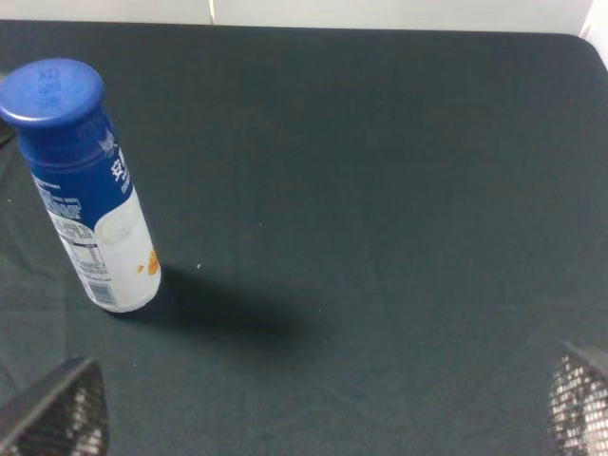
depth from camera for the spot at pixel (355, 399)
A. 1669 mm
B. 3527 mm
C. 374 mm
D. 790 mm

C. 374 mm

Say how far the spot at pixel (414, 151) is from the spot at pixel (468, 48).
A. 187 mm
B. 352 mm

A. 187 mm

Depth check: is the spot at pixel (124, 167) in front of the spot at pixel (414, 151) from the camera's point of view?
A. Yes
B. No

A. Yes

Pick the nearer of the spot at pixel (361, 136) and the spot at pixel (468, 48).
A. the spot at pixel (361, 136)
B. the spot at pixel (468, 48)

A. the spot at pixel (361, 136)

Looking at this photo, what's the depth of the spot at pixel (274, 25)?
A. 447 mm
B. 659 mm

B. 659 mm

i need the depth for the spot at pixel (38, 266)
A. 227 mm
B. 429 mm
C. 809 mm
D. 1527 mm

B. 429 mm

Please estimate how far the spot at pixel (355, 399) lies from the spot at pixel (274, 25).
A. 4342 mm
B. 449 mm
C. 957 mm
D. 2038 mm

B. 449 mm

